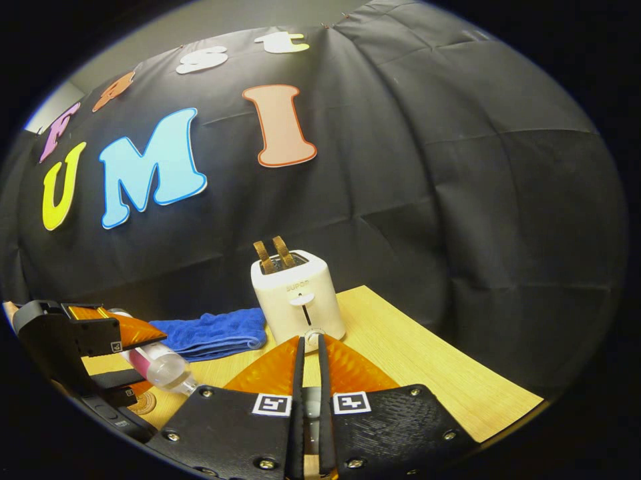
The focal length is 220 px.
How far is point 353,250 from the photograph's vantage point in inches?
23.25

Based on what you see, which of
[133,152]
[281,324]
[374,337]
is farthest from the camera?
[133,152]

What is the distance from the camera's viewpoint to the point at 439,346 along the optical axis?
244 millimetres

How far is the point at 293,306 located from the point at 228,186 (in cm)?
35.5

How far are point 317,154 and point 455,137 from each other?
357 millimetres

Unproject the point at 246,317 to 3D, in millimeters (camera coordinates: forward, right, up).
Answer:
(446, -164, -194)

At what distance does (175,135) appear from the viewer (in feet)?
1.331

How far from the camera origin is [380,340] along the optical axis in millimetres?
307

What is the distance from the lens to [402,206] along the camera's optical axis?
53.4 centimetres

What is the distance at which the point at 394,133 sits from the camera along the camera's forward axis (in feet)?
1.665

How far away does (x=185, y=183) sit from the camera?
16.69 inches

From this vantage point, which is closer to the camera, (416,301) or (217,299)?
(217,299)

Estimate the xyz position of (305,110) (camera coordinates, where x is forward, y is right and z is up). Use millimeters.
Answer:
(532, -33, 428)

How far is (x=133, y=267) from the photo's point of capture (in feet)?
1.322

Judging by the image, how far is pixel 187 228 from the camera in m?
0.442

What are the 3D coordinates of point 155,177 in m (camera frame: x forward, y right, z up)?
(0.399, -0.386, 0.185)

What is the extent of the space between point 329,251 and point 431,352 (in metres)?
0.388

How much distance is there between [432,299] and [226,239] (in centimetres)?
55.7

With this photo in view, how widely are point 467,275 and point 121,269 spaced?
2.810 ft

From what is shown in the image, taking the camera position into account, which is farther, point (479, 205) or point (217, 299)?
point (217, 299)

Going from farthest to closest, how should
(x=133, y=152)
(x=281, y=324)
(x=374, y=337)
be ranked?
(x=133, y=152) > (x=374, y=337) > (x=281, y=324)

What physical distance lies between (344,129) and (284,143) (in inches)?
7.24

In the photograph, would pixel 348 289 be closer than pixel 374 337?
No
